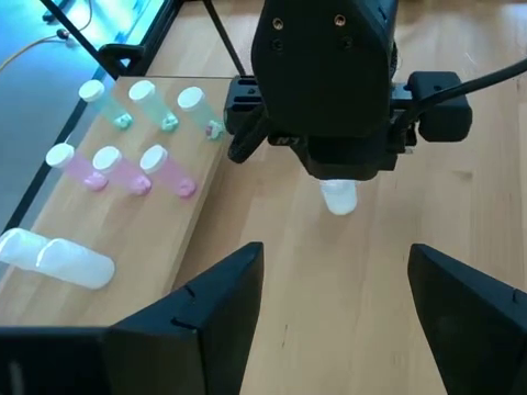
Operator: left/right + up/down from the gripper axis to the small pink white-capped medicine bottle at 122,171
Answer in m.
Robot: It's 0.19 metres to the left and 0.04 metres down.
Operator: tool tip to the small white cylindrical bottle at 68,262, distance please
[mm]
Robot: The gap is 293 millimetres.
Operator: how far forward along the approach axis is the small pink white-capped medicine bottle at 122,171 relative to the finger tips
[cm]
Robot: Roughly 25 centimetres ahead of the tips.
